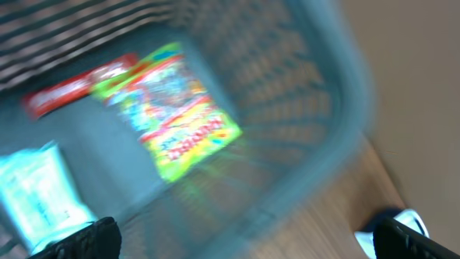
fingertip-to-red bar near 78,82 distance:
37.3 centimetres.
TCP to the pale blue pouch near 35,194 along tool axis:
18.6 centimetres.
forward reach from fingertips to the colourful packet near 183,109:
30.0 centimetres.
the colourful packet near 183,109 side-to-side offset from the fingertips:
Left: 10.2 centimetres.
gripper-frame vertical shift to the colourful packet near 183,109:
Down: 5.6 centimetres.
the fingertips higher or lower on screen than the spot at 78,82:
Lower.
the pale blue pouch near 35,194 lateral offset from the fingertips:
Left: 27.5 centimetres.
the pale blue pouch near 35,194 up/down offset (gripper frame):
Down: 13.1 centimetres.
